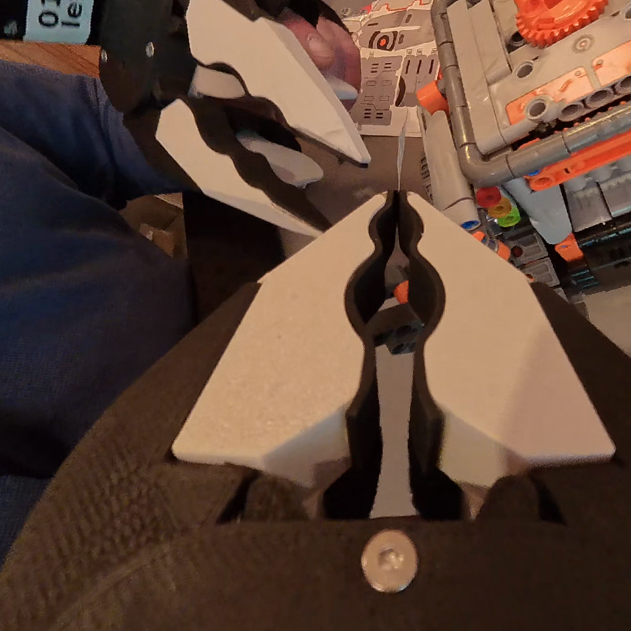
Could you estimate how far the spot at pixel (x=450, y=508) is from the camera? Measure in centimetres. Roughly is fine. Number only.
23

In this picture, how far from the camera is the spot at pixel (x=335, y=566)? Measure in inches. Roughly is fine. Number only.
2

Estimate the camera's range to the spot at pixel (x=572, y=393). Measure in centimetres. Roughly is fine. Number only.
7

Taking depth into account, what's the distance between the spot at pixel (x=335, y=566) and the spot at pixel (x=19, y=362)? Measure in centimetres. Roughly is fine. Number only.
30

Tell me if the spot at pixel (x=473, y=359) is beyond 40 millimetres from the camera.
Yes

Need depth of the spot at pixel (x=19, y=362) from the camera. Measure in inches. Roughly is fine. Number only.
12

